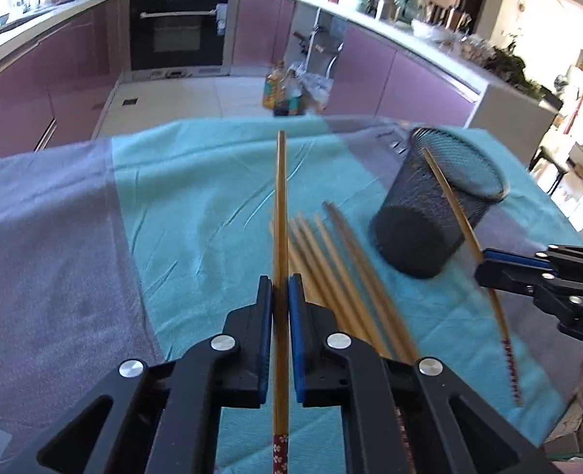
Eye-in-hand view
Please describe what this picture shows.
Black robotic gripper fingers hold a thin wooden stick above a table with a teal and grey-blue covering, where more sticks and a dark mesh cup rest, with a kitchen in the background.
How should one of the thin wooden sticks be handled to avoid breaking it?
Grip it gently and avoid bending it.
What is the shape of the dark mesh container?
Roughly cylindrical
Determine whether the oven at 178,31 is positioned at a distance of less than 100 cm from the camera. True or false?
False.
